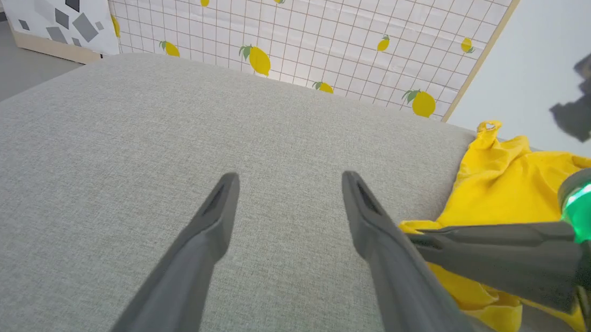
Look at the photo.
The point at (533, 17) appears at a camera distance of 83.4 cm.
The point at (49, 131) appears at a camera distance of 23.7 cm.
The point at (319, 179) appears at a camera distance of 25.2 cm.
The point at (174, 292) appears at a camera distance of 6.1 cm.
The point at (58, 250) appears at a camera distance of 16.0 cm.
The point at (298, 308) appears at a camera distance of 16.6 cm.
